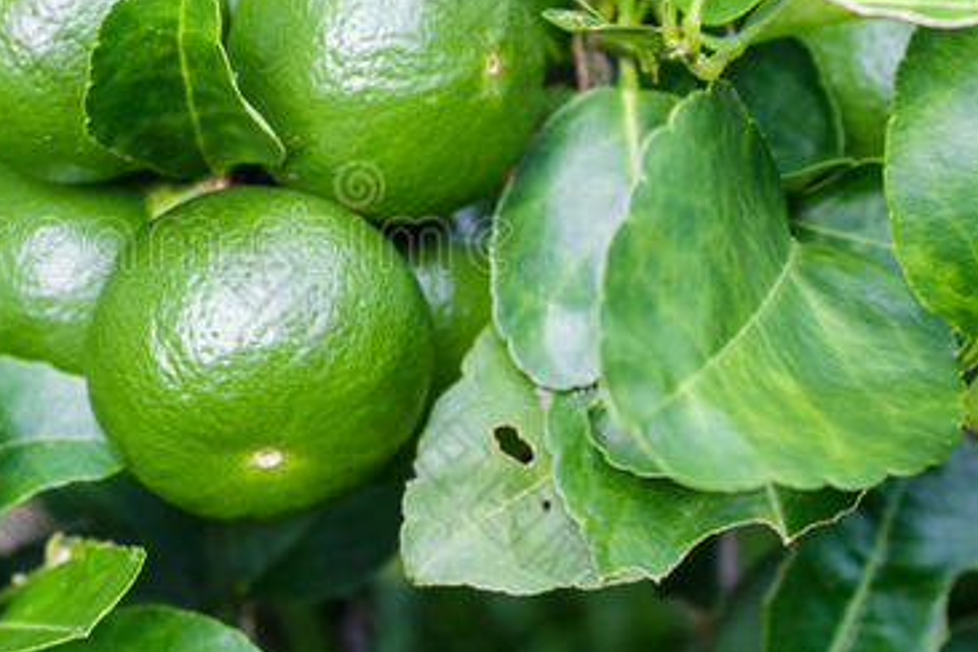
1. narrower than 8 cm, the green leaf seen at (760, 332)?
yep
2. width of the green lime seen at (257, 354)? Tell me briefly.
Somewhere near 4.6 cm.
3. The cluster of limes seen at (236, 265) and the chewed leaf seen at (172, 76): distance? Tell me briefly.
Straight line: 2.7 cm.
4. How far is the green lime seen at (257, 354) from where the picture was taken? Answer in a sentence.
It's 26.3 cm away.
